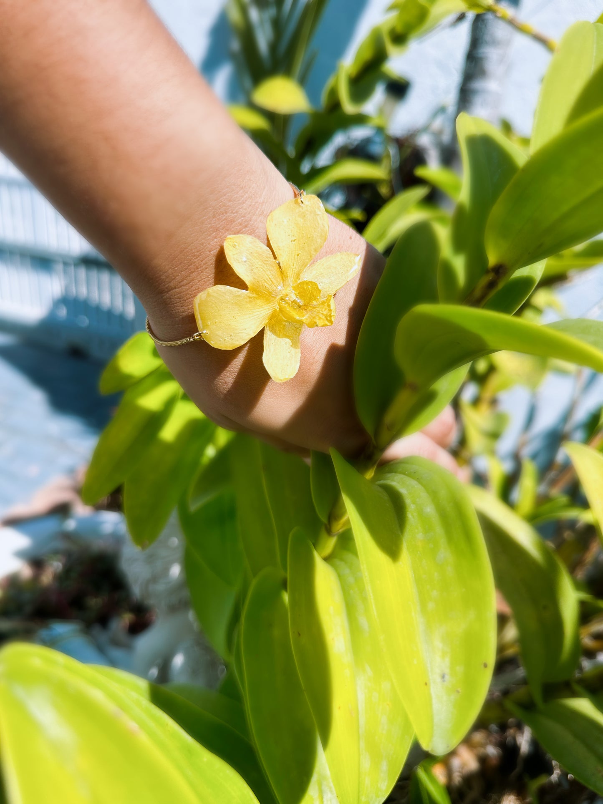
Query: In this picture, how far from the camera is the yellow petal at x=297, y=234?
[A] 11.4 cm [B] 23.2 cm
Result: [B] 23.2 cm
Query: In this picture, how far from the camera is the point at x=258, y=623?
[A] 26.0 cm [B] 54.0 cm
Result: [A] 26.0 cm
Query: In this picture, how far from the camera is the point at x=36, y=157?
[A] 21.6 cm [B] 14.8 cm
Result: [A] 21.6 cm
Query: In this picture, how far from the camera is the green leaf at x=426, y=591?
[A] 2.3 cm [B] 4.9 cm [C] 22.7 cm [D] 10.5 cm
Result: [C] 22.7 cm
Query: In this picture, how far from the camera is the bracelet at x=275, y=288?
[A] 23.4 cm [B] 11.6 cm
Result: [A] 23.4 cm
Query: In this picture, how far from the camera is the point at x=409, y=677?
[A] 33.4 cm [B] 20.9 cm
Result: [B] 20.9 cm
